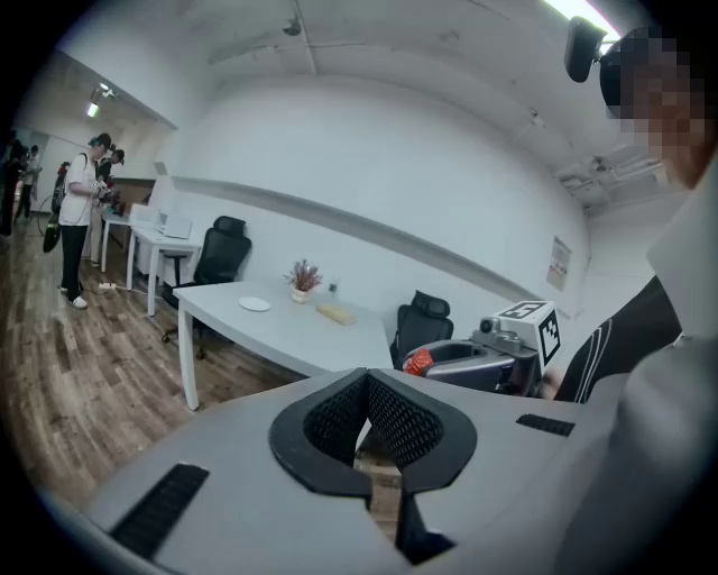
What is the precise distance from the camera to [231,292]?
2.531 feet

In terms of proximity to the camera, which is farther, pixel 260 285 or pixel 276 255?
pixel 276 255

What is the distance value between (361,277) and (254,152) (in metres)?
1.654

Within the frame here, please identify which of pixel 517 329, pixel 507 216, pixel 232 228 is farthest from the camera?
pixel 232 228

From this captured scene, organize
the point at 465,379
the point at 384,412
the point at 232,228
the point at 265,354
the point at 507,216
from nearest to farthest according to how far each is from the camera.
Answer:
the point at 384,412, the point at 465,379, the point at 265,354, the point at 507,216, the point at 232,228

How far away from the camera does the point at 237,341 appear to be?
52.1 cm

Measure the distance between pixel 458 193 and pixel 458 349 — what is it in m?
1.514

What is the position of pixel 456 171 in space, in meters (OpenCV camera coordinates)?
(0.816, -1.005, 1.194)

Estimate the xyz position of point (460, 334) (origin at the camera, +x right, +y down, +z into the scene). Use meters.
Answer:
(0.976, 0.468, 1.512)

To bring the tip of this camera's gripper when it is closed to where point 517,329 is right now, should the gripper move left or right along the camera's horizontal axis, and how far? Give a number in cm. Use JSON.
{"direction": "right", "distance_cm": 17.8}

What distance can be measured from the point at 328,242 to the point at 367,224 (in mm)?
380

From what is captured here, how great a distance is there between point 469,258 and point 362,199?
1.014 m

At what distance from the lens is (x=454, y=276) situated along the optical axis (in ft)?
4.777

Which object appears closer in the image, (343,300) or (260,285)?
(260,285)

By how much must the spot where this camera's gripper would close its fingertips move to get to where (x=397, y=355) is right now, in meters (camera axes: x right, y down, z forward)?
(0.254, 0.451, 1.071)

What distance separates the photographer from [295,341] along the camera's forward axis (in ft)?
1.979

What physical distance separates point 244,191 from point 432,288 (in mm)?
2113

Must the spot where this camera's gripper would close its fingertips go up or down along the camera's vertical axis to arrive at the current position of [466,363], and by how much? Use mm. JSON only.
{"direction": "down", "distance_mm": 23}

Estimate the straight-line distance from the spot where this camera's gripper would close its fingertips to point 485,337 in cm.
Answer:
17.3

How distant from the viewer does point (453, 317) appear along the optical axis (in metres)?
1.496

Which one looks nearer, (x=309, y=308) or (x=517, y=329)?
(x=517, y=329)

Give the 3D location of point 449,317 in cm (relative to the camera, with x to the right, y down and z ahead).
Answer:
(83.0, 28.9, 149.7)

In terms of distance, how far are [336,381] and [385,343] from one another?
858 mm

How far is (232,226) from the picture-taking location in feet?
4.482

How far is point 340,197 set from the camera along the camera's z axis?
1.266 meters

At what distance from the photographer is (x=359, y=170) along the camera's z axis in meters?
1.233

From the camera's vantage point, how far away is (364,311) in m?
1.383
